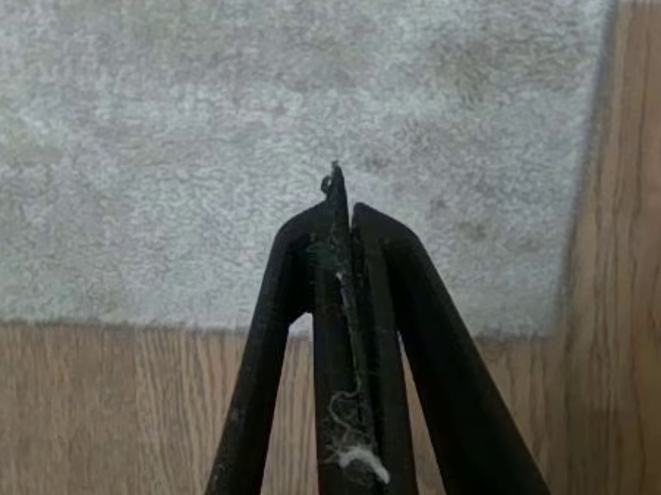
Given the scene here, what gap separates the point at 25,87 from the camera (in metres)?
0.458

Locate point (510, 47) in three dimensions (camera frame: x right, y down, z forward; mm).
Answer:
(84, -94, 462)

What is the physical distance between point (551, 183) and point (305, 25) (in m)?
0.146

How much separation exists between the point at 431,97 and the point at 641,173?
121 mm

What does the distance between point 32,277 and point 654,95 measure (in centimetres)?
33.1

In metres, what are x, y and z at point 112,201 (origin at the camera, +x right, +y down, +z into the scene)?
(-0.113, -0.023, 0.478)

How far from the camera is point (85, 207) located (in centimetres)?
47.8

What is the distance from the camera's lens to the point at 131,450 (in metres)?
0.536

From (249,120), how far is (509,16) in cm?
13.3

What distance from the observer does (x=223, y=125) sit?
46.8cm

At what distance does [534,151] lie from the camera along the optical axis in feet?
1.568

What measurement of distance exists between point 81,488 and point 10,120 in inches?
8.75

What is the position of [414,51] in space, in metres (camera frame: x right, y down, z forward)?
(0.038, -0.092, 0.460)

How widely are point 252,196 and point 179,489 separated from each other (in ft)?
0.621

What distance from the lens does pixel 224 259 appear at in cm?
48.8

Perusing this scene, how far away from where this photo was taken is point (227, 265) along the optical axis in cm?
48.8

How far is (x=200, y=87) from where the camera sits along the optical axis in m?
0.462

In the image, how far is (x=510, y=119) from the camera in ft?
1.548
